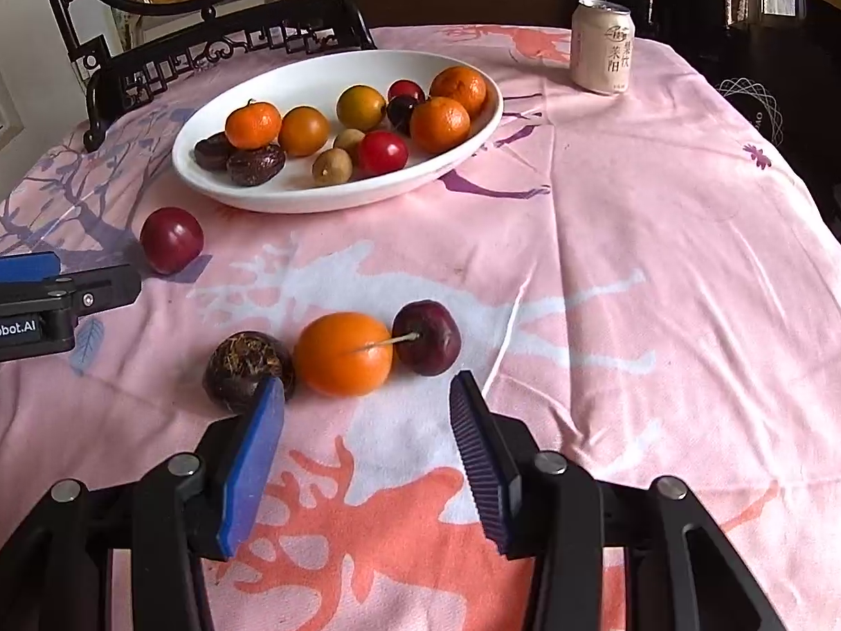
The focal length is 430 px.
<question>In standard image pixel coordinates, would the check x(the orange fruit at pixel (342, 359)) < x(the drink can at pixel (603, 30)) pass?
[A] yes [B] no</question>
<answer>[A]</answer>
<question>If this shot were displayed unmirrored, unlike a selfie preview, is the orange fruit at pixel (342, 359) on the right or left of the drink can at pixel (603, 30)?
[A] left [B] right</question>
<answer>[A]</answer>
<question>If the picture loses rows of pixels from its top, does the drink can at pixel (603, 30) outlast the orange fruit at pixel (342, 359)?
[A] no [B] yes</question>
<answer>[A]</answer>
